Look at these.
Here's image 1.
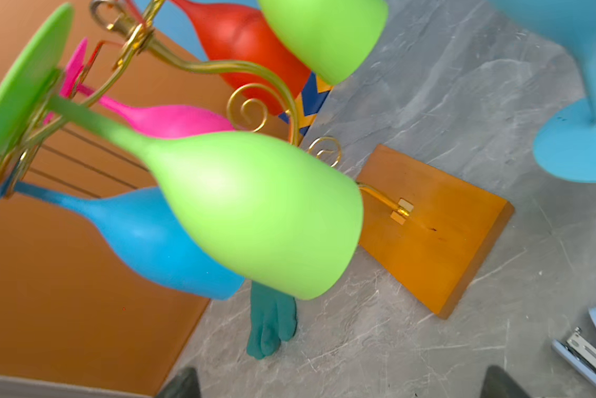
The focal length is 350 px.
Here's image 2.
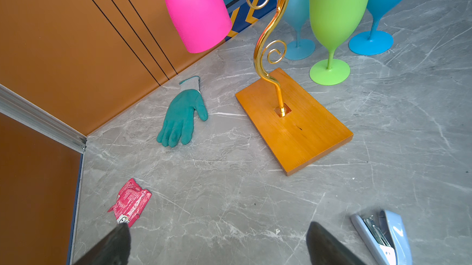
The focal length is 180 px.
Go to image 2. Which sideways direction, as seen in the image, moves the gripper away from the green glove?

Right.

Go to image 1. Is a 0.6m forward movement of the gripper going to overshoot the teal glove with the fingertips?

Yep.

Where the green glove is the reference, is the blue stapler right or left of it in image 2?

Right.

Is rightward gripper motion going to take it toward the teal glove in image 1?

Nope.

